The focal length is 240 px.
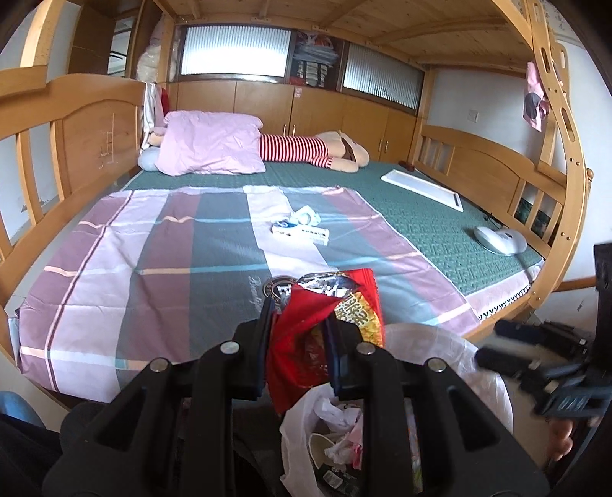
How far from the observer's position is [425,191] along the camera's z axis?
1.156 meters

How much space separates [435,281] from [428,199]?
2.443ft

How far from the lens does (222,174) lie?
92.5cm

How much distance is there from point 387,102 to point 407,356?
1825 millimetres

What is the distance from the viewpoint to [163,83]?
1.008 m

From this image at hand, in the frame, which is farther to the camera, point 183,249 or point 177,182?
point 177,182

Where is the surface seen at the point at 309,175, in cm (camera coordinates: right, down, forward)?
(5.9, -32.3, 104.6)

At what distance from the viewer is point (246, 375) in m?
0.067

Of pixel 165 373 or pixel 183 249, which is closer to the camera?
pixel 165 373

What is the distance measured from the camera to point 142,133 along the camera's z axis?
903 millimetres

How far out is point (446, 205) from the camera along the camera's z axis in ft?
3.438

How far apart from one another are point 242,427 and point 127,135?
110.7 cm

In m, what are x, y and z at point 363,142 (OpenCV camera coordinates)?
(0.502, -0.781, 1.595)

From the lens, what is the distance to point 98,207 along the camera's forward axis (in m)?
0.541

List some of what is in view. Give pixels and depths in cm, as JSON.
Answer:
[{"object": "red snack wrapper", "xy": [322, 314], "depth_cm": 9.6}, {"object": "bin", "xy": [451, 343], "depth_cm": 24.4}, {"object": "crumpled tissue", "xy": [306, 216], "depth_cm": 56.3}, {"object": "bed", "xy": [421, 221], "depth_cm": 77.4}, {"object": "white panel", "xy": [421, 187], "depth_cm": 121.2}, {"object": "striped plush toy", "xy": [306, 149], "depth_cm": 118.7}]

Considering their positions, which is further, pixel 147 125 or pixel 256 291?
pixel 147 125

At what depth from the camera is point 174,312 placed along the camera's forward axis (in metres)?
0.325

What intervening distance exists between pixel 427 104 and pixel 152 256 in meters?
2.064
